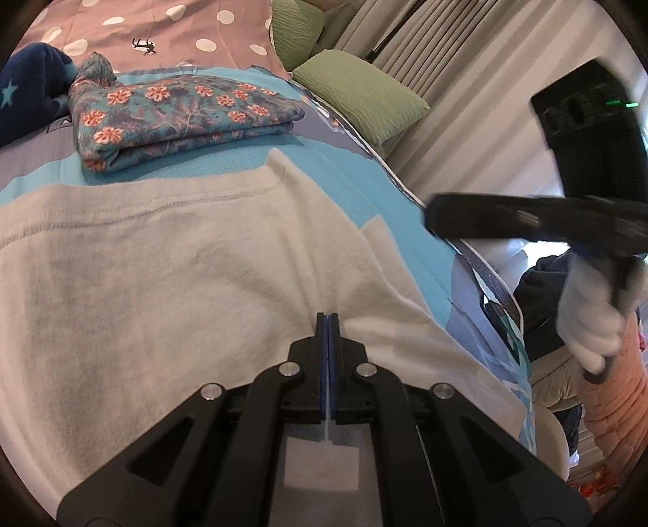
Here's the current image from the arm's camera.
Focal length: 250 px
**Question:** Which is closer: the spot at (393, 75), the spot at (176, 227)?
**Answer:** The spot at (176, 227)

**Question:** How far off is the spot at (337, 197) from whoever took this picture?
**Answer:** 0.216 m

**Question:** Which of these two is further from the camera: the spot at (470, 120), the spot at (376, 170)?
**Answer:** The spot at (470, 120)

